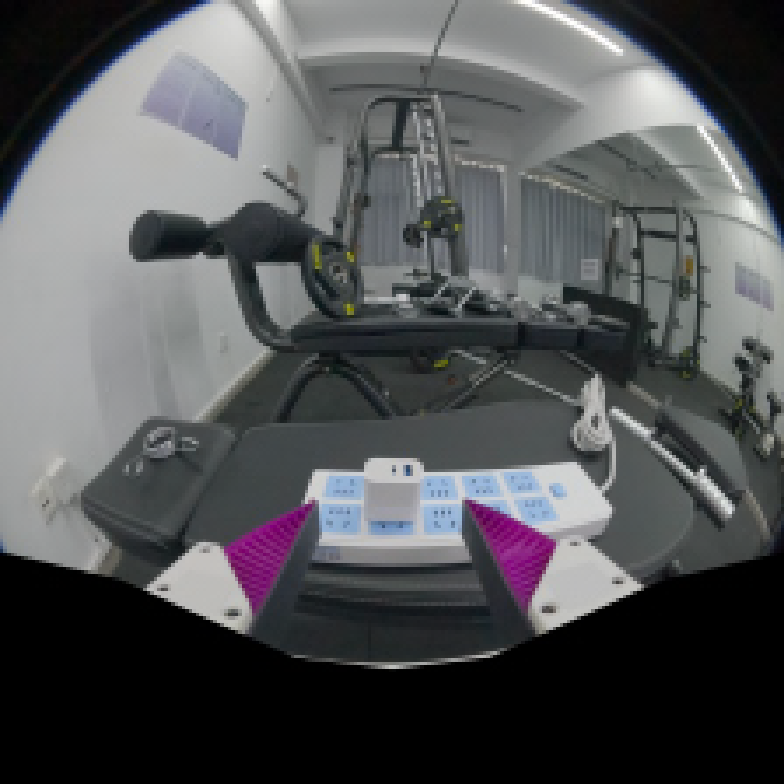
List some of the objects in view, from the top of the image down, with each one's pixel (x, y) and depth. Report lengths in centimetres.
gray curtain: [481, 190]; 382.6 cm
black weight plate: [442, 215]; 181.3 cm
gray curtain: [561, 229]; 405.4 cm
black weight bench: [257, 232]; 52.3 cm
black weight plate: [330, 274]; 78.9 cm
white coiled cable: [593, 432]; 35.4 cm
white charger: [393, 488]; 22.1 cm
white power strip: [554, 502]; 24.9 cm

